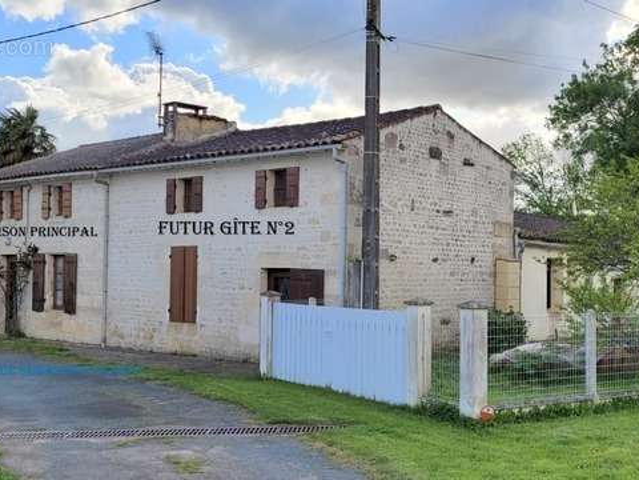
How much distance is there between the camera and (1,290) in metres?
22.7

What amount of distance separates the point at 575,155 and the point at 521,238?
1414 cm

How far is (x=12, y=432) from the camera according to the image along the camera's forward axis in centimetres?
872

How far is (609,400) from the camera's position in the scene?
967cm

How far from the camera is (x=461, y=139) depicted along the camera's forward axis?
56.2 ft

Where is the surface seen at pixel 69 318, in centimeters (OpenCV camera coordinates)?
(-619, 194, 2069)

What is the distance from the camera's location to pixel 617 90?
29.7 metres

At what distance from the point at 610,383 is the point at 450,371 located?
1977 mm

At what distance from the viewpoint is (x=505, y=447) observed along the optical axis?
7764 millimetres

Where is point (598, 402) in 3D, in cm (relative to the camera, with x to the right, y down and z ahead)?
(330, 191, 957)

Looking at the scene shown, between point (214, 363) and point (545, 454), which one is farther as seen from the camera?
point (214, 363)

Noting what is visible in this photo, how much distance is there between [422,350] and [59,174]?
13.8 m

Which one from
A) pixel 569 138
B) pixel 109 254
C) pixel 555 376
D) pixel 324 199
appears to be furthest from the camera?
pixel 569 138

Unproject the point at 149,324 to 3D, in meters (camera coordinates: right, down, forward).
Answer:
(-3.79, 1.89, 18.54)

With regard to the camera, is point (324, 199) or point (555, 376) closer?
point (555, 376)

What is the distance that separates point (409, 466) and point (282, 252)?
9198 millimetres

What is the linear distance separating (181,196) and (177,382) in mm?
6147

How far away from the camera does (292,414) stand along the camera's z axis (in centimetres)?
948

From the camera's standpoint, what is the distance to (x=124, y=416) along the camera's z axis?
974 centimetres

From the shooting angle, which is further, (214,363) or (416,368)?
(214,363)

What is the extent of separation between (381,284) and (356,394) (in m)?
4.90

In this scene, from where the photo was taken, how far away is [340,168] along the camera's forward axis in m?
15.0

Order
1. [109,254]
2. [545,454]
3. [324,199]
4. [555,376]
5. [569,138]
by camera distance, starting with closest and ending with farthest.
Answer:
[545,454] < [555,376] < [324,199] < [109,254] < [569,138]
